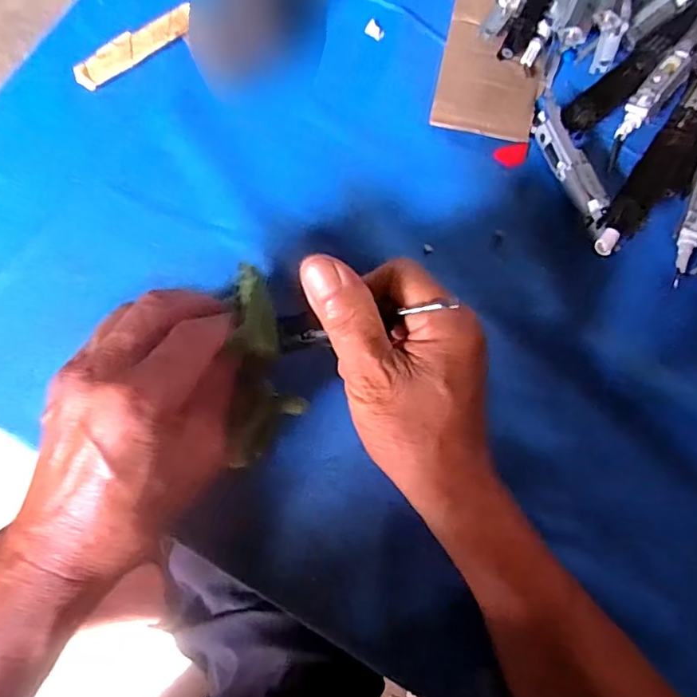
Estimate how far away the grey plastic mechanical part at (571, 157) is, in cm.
33.5
